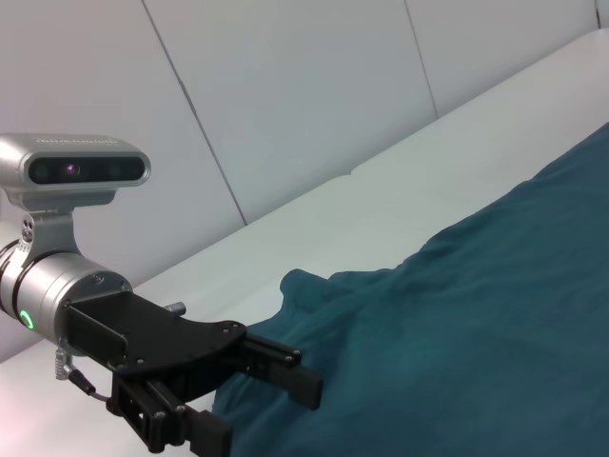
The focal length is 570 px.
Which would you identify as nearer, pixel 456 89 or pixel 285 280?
pixel 285 280

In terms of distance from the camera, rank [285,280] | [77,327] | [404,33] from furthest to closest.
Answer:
[404,33] > [285,280] > [77,327]

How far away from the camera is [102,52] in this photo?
2.458 feet

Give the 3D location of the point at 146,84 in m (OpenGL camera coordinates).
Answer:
(-0.221, 0.198, -0.782)

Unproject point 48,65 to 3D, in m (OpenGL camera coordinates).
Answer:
(-0.326, 0.207, -0.726)

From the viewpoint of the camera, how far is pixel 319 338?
1.653 feet

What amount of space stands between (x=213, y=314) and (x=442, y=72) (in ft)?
1.97

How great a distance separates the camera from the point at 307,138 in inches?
35.70

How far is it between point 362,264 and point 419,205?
0.13m

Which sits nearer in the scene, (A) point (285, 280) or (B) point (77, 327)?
(B) point (77, 327)

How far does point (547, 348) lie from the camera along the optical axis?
0.40m

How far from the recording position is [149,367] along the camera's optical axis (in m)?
0.31

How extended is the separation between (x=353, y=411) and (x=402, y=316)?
107 millimetres

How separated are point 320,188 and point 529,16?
1.672 feet

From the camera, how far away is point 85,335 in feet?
1.16

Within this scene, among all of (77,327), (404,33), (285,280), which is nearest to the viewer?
(77,327)

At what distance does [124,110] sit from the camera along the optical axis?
778mm

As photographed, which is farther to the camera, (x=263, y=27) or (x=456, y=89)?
(x=456, y=89)

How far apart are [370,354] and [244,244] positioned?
39.0 centimetres

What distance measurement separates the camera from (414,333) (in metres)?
0.46

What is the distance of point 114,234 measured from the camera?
813mm

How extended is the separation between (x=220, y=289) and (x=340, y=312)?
0.727ft

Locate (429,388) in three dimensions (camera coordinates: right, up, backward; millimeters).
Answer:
(83, -110, -403)
